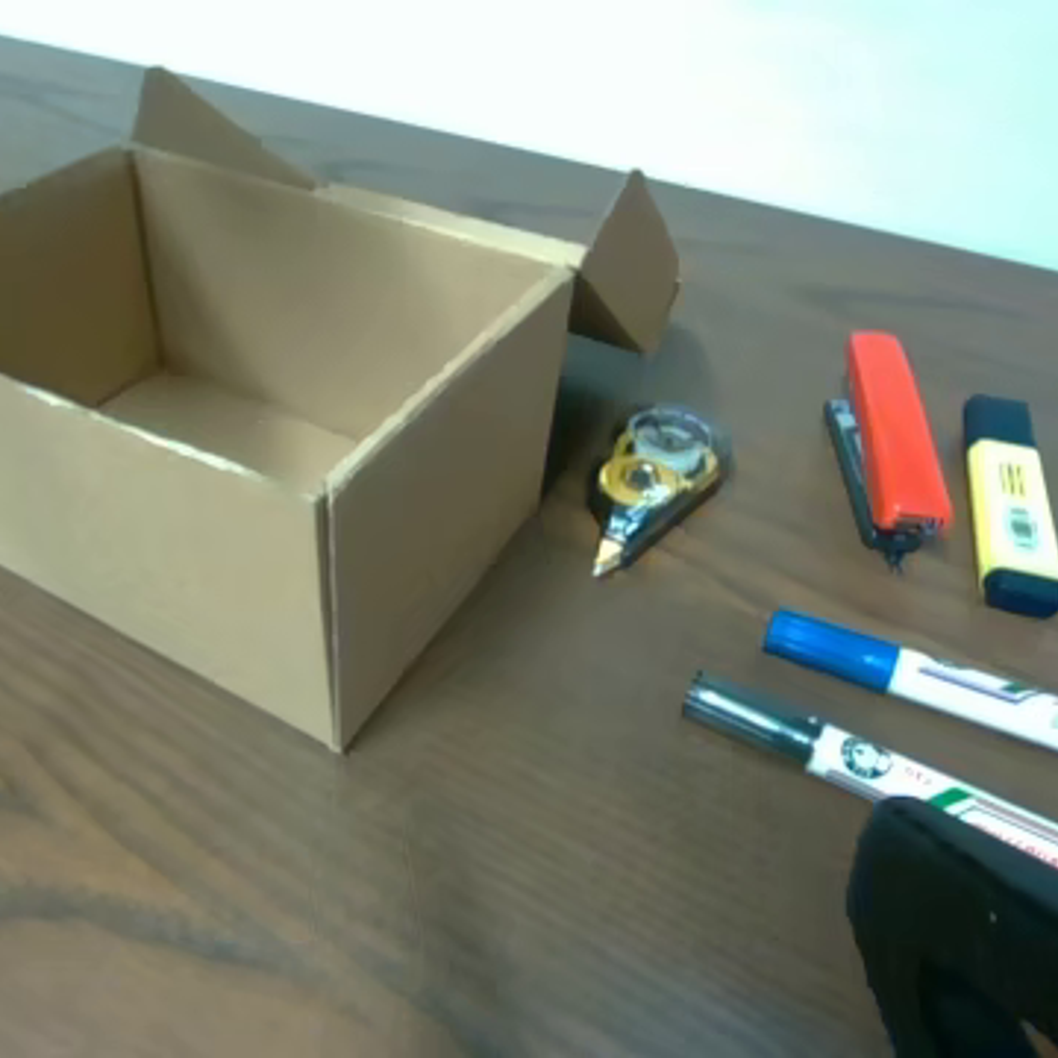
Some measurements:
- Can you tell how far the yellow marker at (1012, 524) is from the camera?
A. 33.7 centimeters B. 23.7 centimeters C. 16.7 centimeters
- A
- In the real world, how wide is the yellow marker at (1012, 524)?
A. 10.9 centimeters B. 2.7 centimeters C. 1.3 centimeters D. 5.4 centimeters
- B
